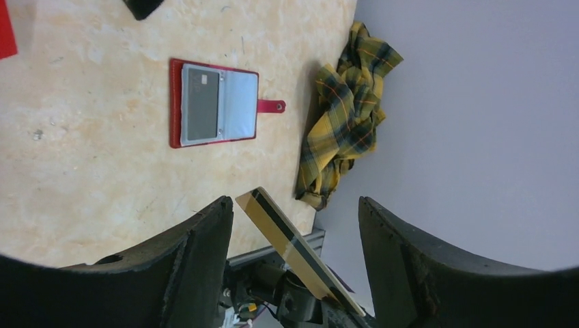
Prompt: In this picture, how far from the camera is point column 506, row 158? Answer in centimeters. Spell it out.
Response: sixty-three centimetres

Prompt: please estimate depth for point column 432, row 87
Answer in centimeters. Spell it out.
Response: seventy-one centimetres

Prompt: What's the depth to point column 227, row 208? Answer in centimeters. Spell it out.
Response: fourteen centimetres

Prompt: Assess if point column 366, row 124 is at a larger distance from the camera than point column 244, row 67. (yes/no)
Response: yes

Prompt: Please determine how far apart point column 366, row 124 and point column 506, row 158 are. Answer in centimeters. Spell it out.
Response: thirty-one centimetres

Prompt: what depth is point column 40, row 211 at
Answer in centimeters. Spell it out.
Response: twenty-five centimetres

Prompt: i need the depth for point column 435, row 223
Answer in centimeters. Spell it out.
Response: sixty-nine centimetres

